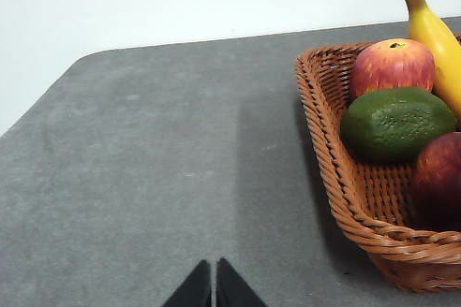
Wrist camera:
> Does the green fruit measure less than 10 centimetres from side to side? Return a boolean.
True
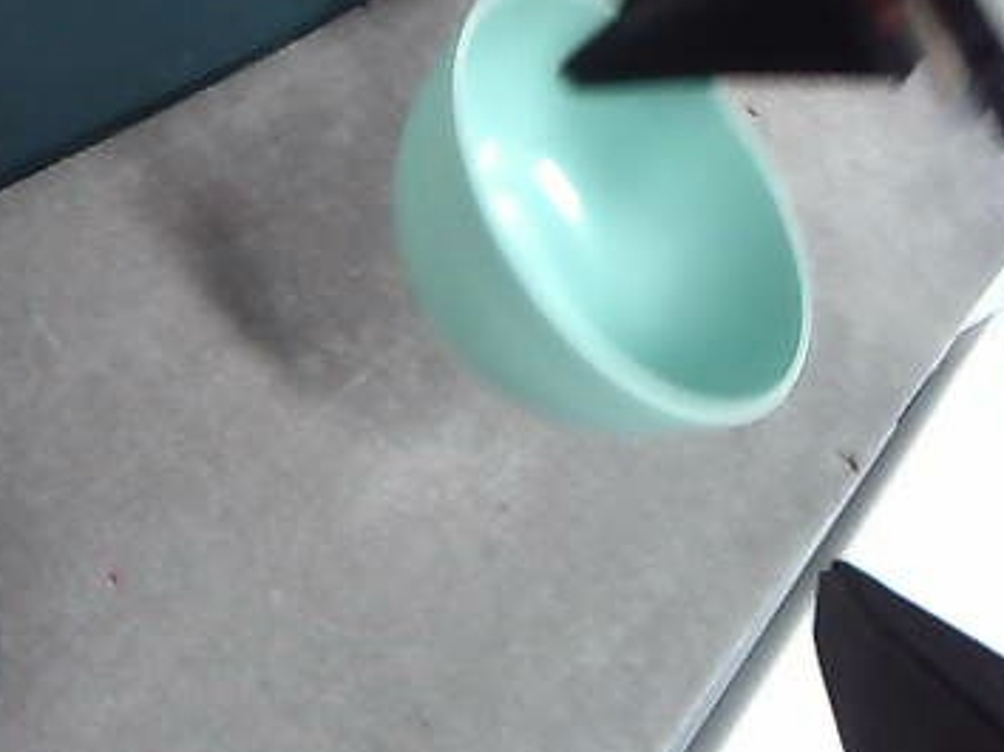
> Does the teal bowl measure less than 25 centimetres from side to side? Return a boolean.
True
